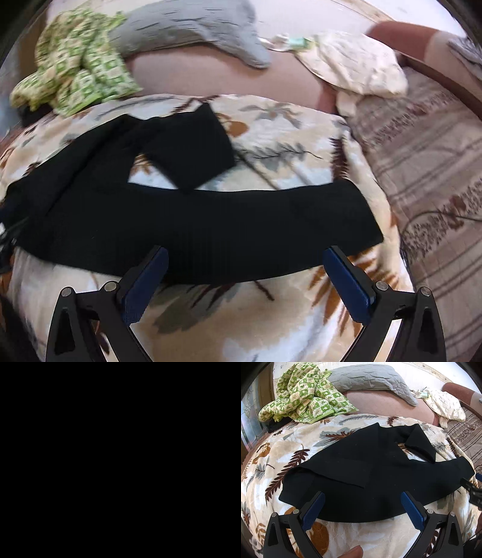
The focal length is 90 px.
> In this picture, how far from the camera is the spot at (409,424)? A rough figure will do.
43 centimetres
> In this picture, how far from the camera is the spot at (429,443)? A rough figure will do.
24 centimetres
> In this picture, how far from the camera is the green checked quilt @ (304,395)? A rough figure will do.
30 centimetres
